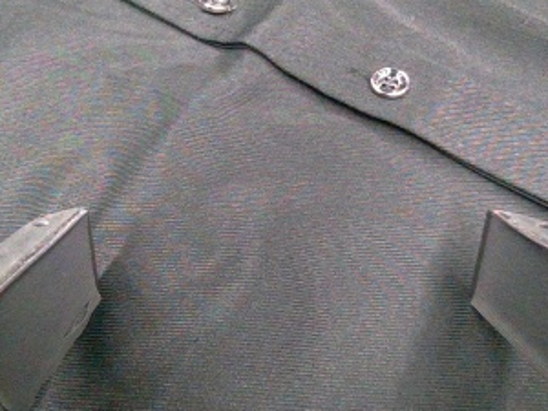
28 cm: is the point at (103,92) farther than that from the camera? No.
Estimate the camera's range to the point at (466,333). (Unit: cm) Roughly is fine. 9 cm.
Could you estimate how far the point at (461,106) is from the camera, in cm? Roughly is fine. 12 cm.
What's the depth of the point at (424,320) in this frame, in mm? 95 mm.
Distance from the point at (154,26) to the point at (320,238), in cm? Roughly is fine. 9 cm.
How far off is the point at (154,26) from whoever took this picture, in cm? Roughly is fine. 13 cm.
